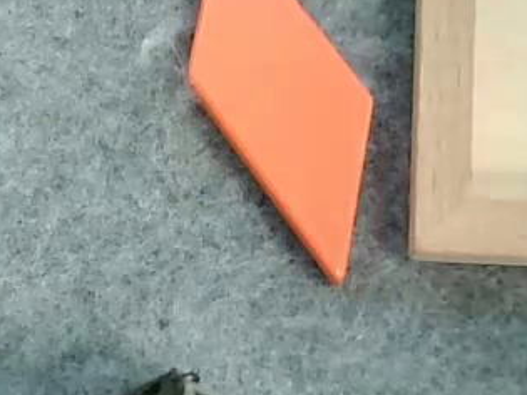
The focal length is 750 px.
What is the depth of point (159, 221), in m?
0.146
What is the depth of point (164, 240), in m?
0.145
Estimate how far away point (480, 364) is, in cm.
13.2
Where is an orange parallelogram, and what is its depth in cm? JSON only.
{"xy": [273, 81], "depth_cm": 13.7}
